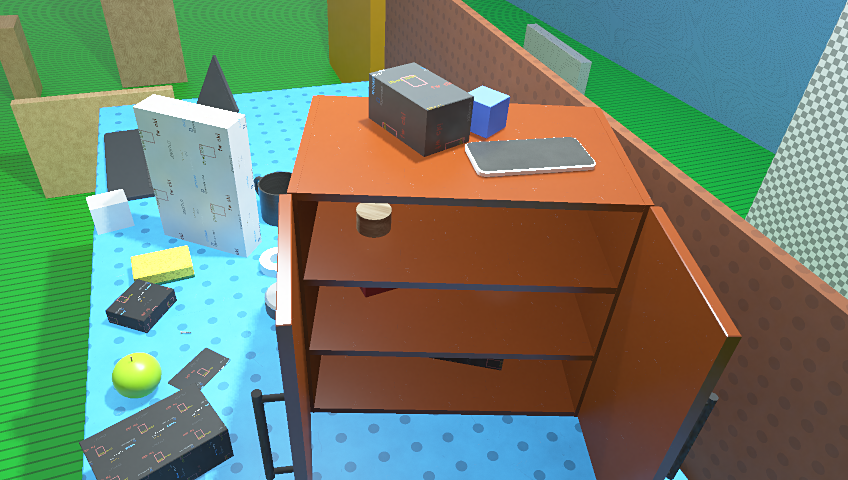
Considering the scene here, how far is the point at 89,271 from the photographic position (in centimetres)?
225.4

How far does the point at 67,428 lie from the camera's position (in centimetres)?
174.2

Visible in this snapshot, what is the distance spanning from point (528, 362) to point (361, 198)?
0.482 metres

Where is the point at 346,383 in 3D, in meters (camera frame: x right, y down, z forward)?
(-0.122, 0.226, 0.975)

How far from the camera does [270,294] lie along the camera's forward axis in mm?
1088

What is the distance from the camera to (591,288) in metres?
0.797

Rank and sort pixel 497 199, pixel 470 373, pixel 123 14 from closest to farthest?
pixel 497 199
pixel 470 373
pixel 123 14

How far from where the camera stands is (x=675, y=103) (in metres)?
3.712

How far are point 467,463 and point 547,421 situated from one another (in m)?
0.149

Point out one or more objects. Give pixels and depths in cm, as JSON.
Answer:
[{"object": "box", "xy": [141, 306], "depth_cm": 105.4}, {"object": "phone", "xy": [528, 156], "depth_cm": 77.4}]

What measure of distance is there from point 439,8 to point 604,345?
3.038 ft

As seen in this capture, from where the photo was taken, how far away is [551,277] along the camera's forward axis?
2.644 ft

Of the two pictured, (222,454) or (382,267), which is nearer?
(382,267)

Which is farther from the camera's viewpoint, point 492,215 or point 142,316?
point 142,316

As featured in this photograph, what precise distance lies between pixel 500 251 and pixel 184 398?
48.9cm

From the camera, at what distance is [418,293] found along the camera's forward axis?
37.70 inches

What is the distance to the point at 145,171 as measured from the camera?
1.413m

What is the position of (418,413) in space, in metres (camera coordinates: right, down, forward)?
(-0.008, 0.266, 0.950)
